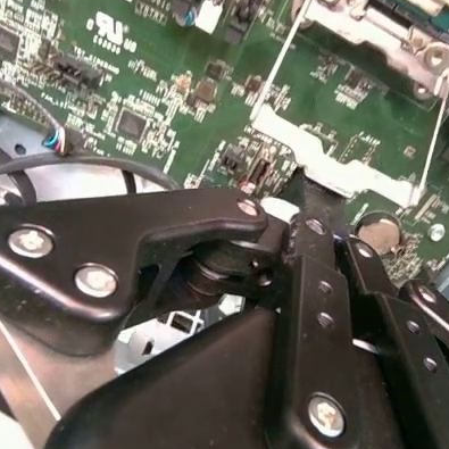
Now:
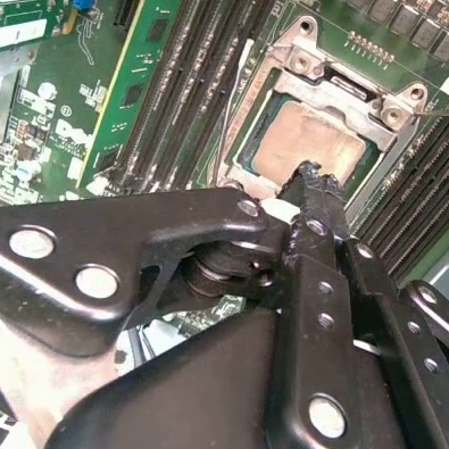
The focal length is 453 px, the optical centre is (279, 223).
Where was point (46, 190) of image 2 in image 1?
[69, 11]
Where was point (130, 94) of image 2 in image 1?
out of view
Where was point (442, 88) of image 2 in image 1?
out of view
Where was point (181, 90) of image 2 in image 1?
out of view
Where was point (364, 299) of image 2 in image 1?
on the gripper
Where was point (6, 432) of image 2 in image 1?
hidden
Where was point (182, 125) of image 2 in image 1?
out of view
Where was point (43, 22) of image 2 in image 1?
out of view
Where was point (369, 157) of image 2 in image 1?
out of view
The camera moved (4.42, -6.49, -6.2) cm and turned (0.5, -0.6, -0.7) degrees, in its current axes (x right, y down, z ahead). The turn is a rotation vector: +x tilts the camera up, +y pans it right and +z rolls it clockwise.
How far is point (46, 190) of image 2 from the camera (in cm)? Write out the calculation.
Same point in image 1: (69, 11)
Lens distortion: small
Corrected for the turn = (69, 11) rotated by (-0.5, 0.6, 0.7) degrees = (78, 14)
Parallax in y = 14 - 190 = -176 px
Pixels from centre = 14 - 223 = -209 px
Depth = (focal length * move down - pixels from centre * move ahead) / parallax = (453 * (-6.49) - (-209) * (-6.2)) / (-176) = (-2939.97 - 1295.8) / (-176) = -4235.77 / (-176) = 24.1 cm
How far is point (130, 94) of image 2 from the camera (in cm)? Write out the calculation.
Same point in image 1: out of view, so can't triangulate
Estimated depth ~ 18.8 cm
